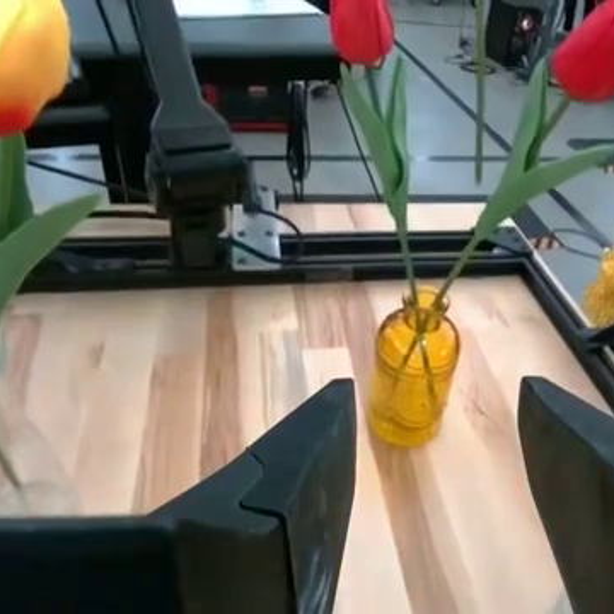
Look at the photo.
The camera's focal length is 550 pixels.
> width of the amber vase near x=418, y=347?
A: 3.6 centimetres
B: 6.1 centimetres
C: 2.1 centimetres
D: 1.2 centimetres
B: 6.1 centimetres
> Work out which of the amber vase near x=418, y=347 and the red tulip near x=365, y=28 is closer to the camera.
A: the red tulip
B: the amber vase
A: the red tulip
